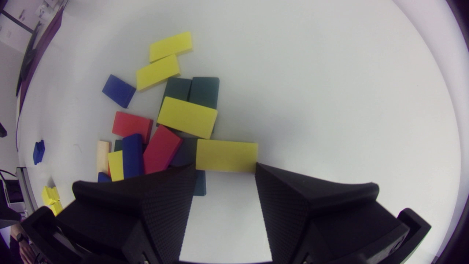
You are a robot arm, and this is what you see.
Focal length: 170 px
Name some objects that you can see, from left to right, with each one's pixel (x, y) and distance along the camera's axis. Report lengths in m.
1. blue block: [102, 177]; 0.117 m
2. dark green block: [118, 145]; 0.125 m
3. blue block: [121, 92]; 0.132 m
4. red block: [125, 124]; 0.127 m
5. blue block: [132, 145]; 0.115 m
6. red block: [163, 145]; 0.115 m
7. dark green block: [178, 88]; 0.125 m
8. blue block: [185, 154]; 0.117 m
9. blue block: [200, 189]; 0.114 m
10. dark green block: [204, 91]; 0.122 m

